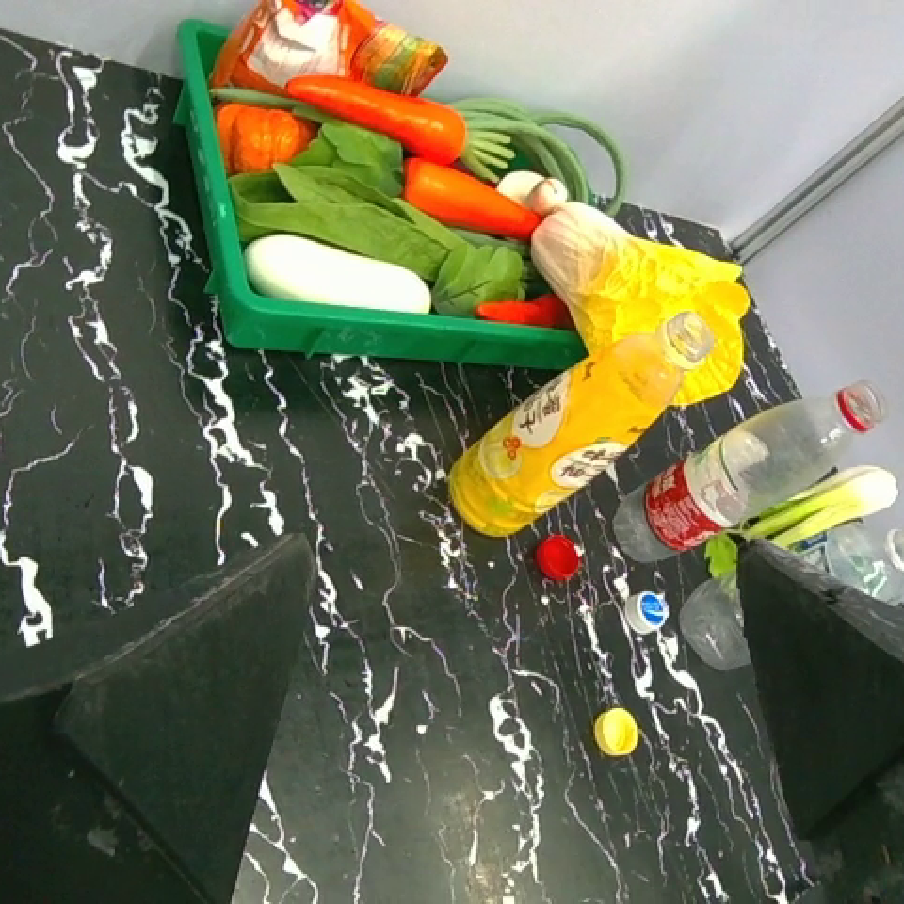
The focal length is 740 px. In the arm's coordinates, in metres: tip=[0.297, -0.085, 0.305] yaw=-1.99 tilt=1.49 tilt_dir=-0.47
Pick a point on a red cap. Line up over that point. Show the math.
Red cap: at (560, 558)
Where the gripper would land: (183, 790)
Gap right in the picture ≈ 0.218 m
Gap up in the picture ≈ 0.185 m
Picture right, in the arm's axes = (cos(yaw), sin(yaw)) = (cos(-1.99), sin(-1.99)) = (-0.407, -0.913)
Picture up, in the arm's axes = (-sin(yaw), cos(yaw)) = (0.913, -0.407)
Move = gap right × picture right + gap up × picture up = 0.218 × (-0.407, -0.913) + 0.185 × (0.913, -0.407) = (0.080, -0.274) m
Goal = tip + move = (0.297, -0.085) + (0.080, -0.274) = (0.377, -0.359) m
Length of the move = √(0.080² + (-0.274)²) = 0.285 m
Lined up to begin with (within 0.02 m)? 0.285 ≥ 0.02, so no
